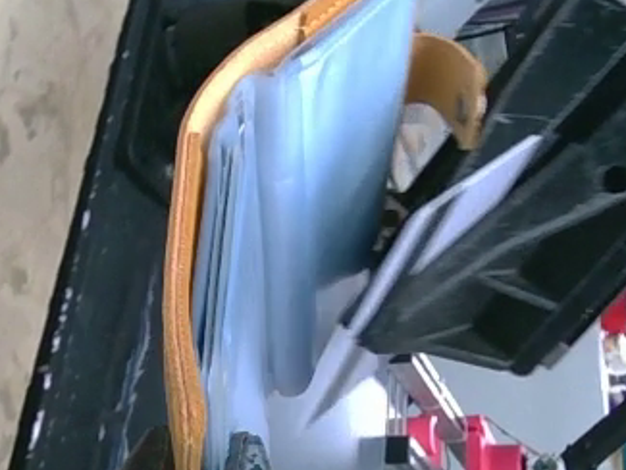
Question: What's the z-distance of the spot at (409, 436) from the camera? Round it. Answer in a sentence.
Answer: The camera's distance to the spot at (409, 436) comes out to 86 centimetres.

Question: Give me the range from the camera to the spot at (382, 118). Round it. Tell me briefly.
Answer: The spot at (382, 118) sits 21 centimetres from the camera.

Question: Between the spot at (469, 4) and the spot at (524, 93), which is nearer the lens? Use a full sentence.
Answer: Between the spot at (524, 93) and the spot at (469, 4), the lens is nearest to the spot at (524, 93).

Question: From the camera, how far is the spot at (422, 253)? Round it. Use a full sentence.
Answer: The z-distance from the camera to the spot at (422, 253) is 20 centimetres.

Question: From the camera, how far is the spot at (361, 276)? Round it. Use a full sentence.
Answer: From where the picture was taken, the spot at (361, 276) is about 21 centimetres away.

